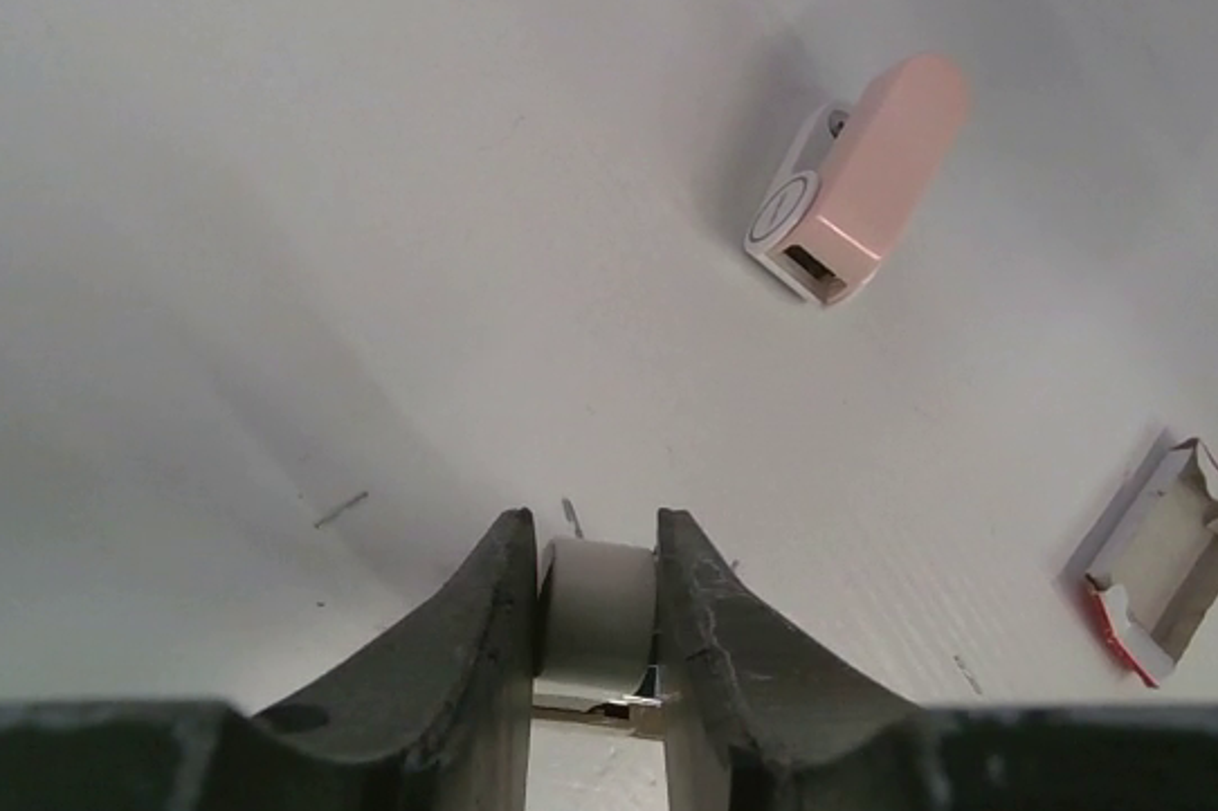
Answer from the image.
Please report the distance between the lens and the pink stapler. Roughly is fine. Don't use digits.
Two hundred thirty-five millimetres
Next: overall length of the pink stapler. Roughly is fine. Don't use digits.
Sixty-five millimetres
